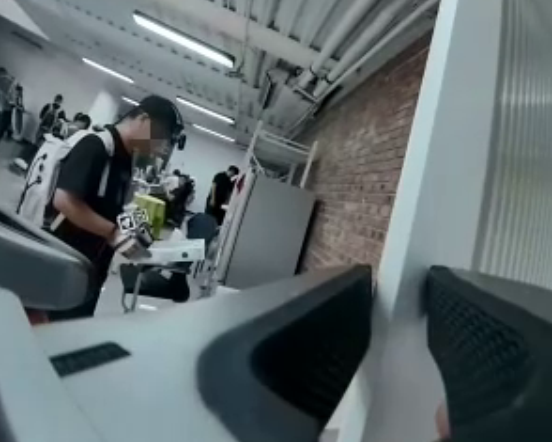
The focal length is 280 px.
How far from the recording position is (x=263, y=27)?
249.4cm

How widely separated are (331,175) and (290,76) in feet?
5.389

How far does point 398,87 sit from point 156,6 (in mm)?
2944

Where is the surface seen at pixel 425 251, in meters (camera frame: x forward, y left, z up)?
(0.109, -0.059, -0.015)

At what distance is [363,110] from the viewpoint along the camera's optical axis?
1.891m

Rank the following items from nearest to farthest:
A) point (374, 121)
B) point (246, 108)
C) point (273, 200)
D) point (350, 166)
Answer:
point (374, 121), point (350, 166), point (273, 200), point (246, 108)

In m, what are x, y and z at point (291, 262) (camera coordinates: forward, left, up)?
(2.272, -0.112, -0.309)

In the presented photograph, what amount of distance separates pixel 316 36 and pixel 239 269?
210.8 centimetres

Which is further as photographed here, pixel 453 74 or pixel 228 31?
pixel 228 31

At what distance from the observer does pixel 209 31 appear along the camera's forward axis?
2896 mm

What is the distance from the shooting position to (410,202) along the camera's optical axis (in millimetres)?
105

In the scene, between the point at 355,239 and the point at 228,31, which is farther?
the point at 228,31

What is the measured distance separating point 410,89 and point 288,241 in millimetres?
1418

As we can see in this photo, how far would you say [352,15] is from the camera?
4.391 feet

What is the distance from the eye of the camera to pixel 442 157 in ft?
0.335

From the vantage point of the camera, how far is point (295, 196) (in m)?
2.222

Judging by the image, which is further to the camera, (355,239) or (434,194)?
(355,239)

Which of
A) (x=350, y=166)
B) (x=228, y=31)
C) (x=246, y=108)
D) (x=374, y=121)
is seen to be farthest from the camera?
(x=246, y=108)

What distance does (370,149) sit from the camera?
1.588 m

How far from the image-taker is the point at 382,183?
1.354 metres

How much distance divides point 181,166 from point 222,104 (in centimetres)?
144.8

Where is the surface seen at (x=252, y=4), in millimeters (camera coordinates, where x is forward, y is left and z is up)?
(2220, 374, 1870)

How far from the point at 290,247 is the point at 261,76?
8.181 feet
